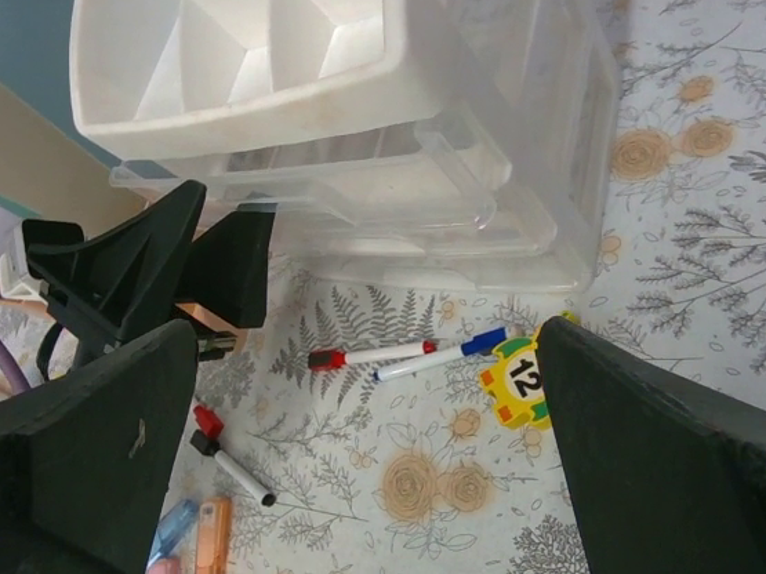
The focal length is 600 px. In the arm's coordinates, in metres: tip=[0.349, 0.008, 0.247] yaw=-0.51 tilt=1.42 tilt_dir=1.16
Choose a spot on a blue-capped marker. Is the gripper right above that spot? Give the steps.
Blue-capped marker: at (492, 338)
Spot straight below the gripper: (614, 471)
Offset right in the image ≈ -0.057 m
Offset up in the image ≈ 0.086 m
Image right, in the arm's axes = (cos(yaw), sin(yaw)) = (cos(-0.51), sin(-0.51)) = (0.873, -0.488)
Image up, in the arm's axes = (-sin(yaw), cos(yaw)) = (0.488, 0.873)
Move = offset right × image right + offset up × image up = -0.057 × (0.873, -0.488) + 0.086 × (0.488, 0.873) = (-0.008, 0.103) m
New position = tip + move = (0.349, 0.008) + (-0.008, 0.103) = (0.341, 0.111) m
Length of the move = √((-0.008)² + 0.103²) = 0.103 m
Lined up (within 0.02 m)? 0.103 ≥ 0.02, so no
